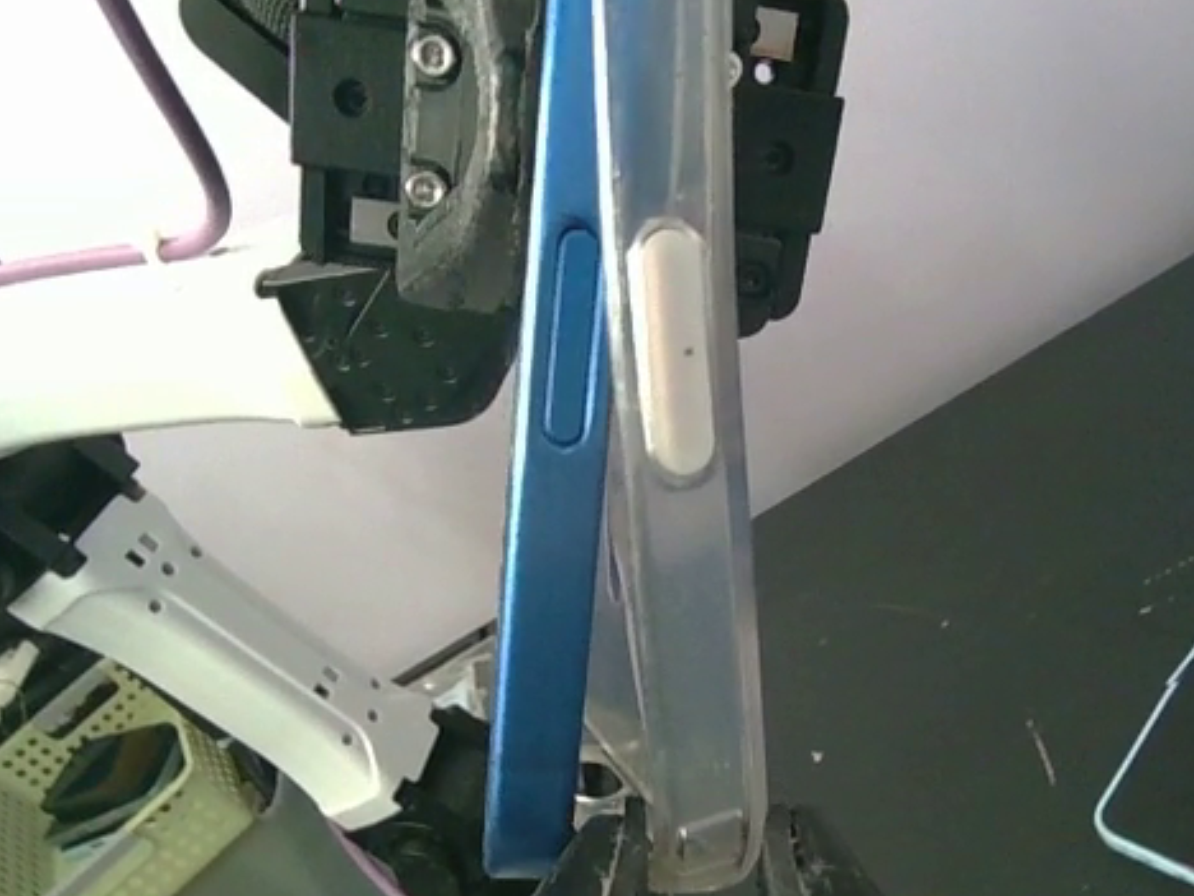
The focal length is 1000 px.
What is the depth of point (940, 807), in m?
0.521
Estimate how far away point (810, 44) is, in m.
0.193
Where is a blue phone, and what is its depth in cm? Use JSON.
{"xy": [562, 409], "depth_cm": 8.1}
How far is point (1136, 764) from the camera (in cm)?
47.1
